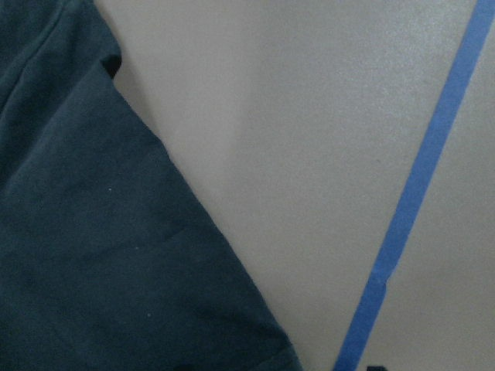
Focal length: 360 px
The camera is 17.8 centimeters above the table.
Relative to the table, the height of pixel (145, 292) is 0.0 centimeters.
